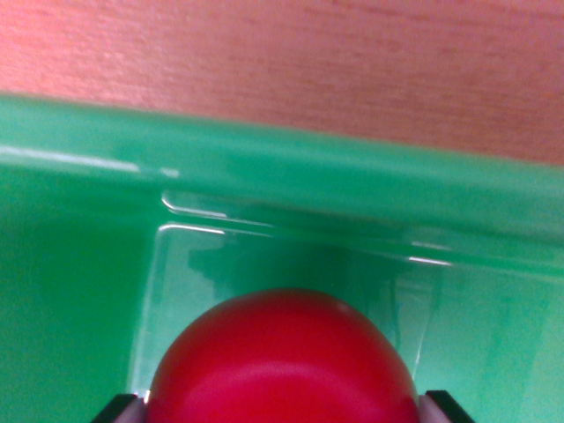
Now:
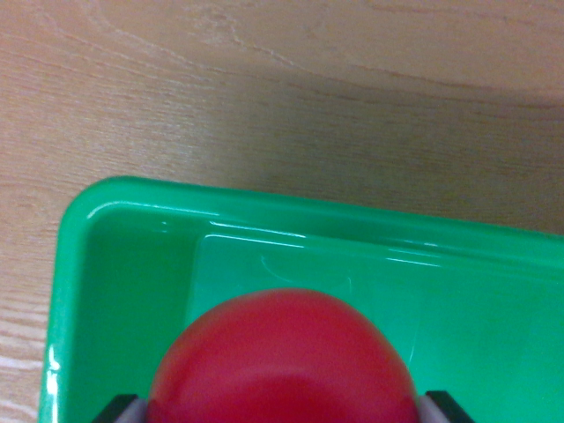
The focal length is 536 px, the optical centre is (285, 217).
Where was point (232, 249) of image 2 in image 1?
[202, 247]
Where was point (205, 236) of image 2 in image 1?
[160, 228]
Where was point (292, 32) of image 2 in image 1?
out of view
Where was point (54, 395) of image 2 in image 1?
out of view
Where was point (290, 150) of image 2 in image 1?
[292, 94]
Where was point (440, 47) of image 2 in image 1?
out of view
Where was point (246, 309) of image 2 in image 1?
moved
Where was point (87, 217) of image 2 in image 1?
out of view
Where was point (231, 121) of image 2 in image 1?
[201, 48]
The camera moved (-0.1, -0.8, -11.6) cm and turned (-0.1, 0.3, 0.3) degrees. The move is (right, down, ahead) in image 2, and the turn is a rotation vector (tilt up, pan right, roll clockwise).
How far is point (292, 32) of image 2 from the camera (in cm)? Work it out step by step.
Match in image 1: out of view, so can't triangulate
Depth by eye ≈ 32.5 cm
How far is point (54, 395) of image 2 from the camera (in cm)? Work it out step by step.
Match in image 1: out of view, so can't triangulate
Depth by eye ≈ 21.5 cm
